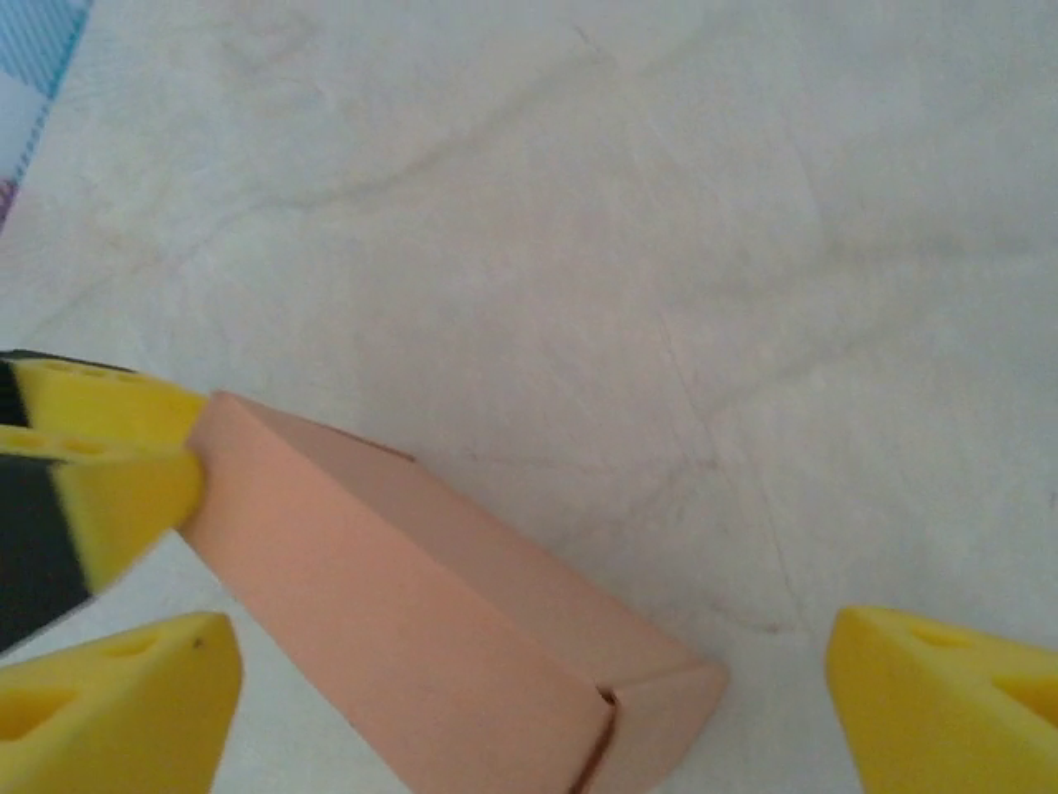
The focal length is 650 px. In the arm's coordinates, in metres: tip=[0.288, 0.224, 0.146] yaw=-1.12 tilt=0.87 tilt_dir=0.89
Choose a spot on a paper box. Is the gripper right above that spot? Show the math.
Paper box: at (490, 670)
Spot straight below the gripper: (720, 619)
Error right in the picture ≈ -0.025 m
Error up in the picture ≈ -0.007 m
Picture right, in the arm's axes = (cos(yaw), sin(yaw)) = (cos(-1.12), sin(-1.12)) = (0.436, -0.900)
Picture up, in the arm's axes = (-sin(yaw), cos(yaw)) = (0.900, 0.436)
Move = error right · picture right + error up · picture up = -0.025 · (0.436, -0.900) + (-0.007) · (0.900, 0.436) = (-0.017, 0.019) m
New position = tip + move = (0.288, 0.224) + (-0.017, 0.019) = (0.271, 0.243) m
Length of the move = √((-0.017)² + 0.019²) = 0.025 m
Lined up (within 0.02 m)? 0.025 ≥ 0.02, so no
